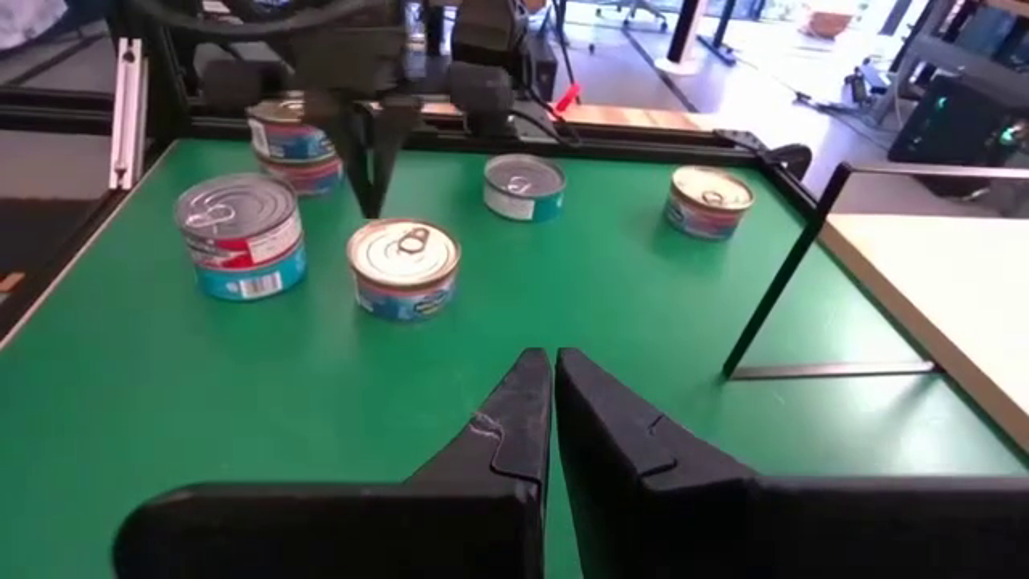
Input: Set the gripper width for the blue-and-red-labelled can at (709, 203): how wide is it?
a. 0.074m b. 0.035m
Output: a
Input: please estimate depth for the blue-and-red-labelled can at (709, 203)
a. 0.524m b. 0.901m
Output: a
